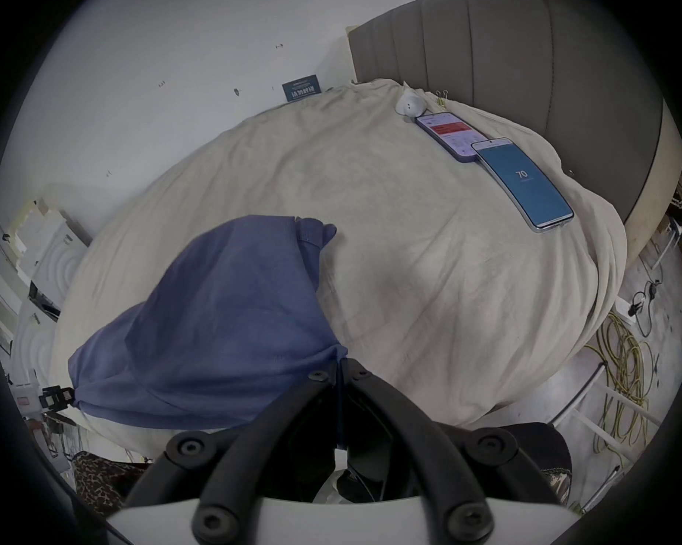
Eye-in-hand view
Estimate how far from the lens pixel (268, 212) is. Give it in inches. Somewhere near 9.4 inches.
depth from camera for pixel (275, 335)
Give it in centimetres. 13.8 centimetres from the camera.
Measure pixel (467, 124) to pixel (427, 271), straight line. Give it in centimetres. Roughly 31.0 centimetres in a straight line.
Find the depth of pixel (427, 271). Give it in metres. 0.153 metres.
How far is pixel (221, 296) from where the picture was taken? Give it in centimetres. It's about 15.8 centimetres away.
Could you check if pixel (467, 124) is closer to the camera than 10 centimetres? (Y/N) N
